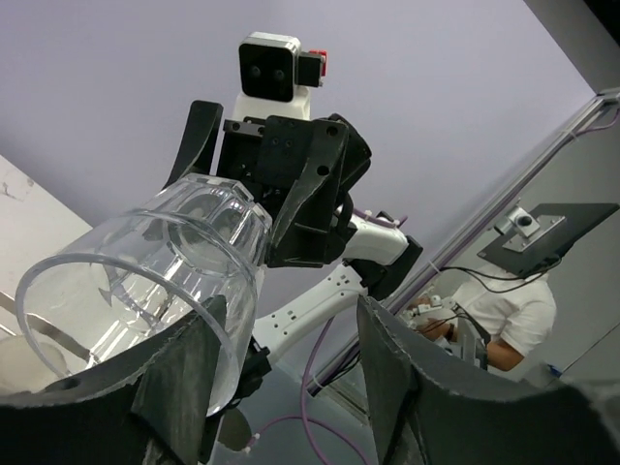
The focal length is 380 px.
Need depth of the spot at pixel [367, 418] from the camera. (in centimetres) The camera is 102.5 centimetres from the spot at pixel [367, 418].
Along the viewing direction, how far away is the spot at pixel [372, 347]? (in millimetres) Its depth is about 116 millimetres.
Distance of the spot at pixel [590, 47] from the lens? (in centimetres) About 177.9 centimetres.
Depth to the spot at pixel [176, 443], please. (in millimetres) Close to 91 millimetres.
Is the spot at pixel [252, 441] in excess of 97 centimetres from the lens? no
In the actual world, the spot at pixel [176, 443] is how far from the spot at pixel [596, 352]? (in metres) About 2.773 metres apart.
